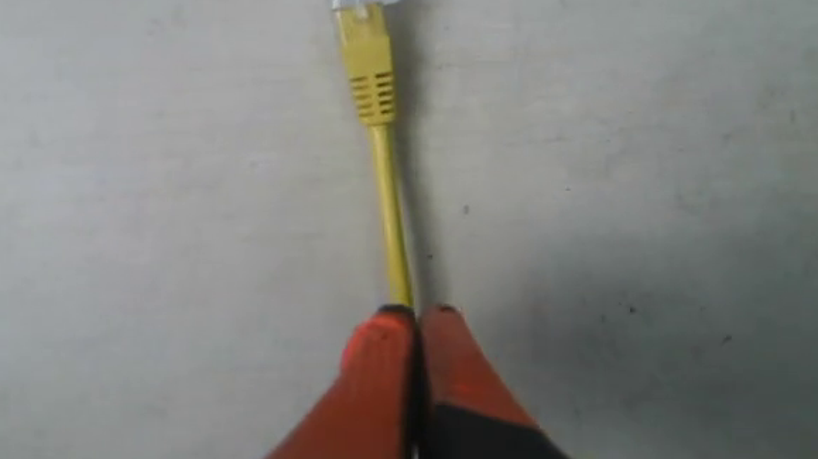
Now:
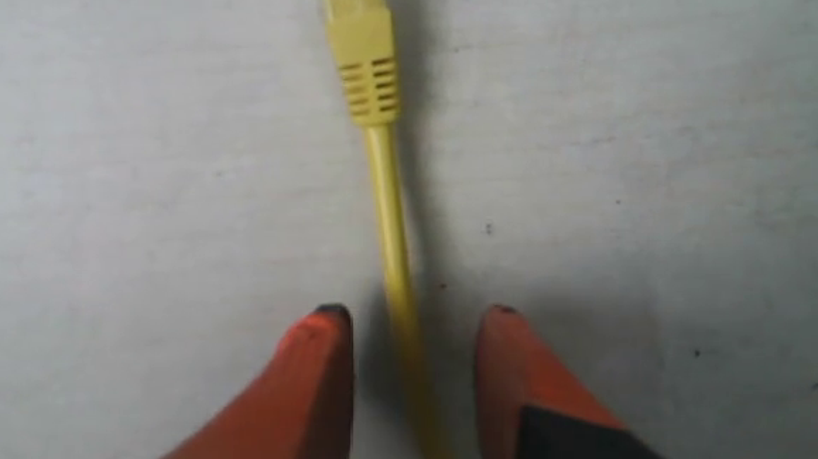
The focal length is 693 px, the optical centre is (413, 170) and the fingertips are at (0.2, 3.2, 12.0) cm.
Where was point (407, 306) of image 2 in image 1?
[402, 276]
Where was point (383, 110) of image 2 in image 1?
[383, 113]
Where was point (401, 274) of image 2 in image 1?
[398, 249]
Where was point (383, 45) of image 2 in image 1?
[384, 63]
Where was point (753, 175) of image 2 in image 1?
[672, 167]
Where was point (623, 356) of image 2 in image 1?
[573, 313]
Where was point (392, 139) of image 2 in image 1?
[390, 136]
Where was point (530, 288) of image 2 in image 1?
[497, 259]
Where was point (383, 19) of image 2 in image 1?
[384, 43]
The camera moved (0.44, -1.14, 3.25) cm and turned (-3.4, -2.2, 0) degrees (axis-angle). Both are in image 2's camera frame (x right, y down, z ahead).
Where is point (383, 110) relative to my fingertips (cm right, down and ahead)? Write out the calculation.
Same point in image 1: (383, 113)
Lens distortion: small
With the camera's turn undone = (383, 113) rotated by (3.4, 2.2, 0) degrees = (410, 71)
Disparity in y = 71 − 110 = -39 px
Pixels from centre = 71 − 170 = -99 px
Depth = (focal length × move down − pixels from centre × move ahead) / disparity = (693 × (-1.14) − (-99) × 3.25) / (-39) = (-790.02 − (-321.75)) / (-39) = -468.27 / (-39) = 12.0 cm
Right of the camera = (x − centre x) × depth / focal length = (383 − 413) × 12.0 / 693 = -0.5 cm
Down from the camera = (y − centre y) × depth / focal length = (110 − 170) × 12.0 / 693 = -1.0 cm
From the fingertips = (right, down, depth) − fingertips = (-0.5, -1.0, 12.0) − (0.2, 3.2, 12.0) = (-0.7, -4.2, 0.0) cm
Between the fingers? no
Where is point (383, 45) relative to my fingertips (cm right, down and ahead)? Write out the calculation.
Same point in image 1: (384, 63)
Lens distortion: small
With the camera's turn undone = (384, 63) rotated by (3.4, 2.2, 0) degrees = (410, 21)
Disparity in x = 410 − 383 = 27 px
Pixels from centre = 410 − 413 = -3 px
Depth = (focal length × move right − pixels from centre × move ahead) / disparity = (693 × 0.44 − (-3) × 3.25) / 27 = (304.92 − (-9.75)) / 27 = 314.67 / 27 = 11.7 cm
Right of the camera = (x − centre x) × depth / focal length = (383 − 413) × 11.7 / 693 = -0.5 cm
Down from the camera = (y − centre y) × depth / focal length = (45 − 170) × 11.7 / 693 = -2.1 cm
From the fingertips = (right, down, depth) − fingertips = (-0.5, -2.1, 11.7) − (0.2, 3.2, 12.0) = (-0.7, -5.3, -0.3) cm
Between the fingers? no
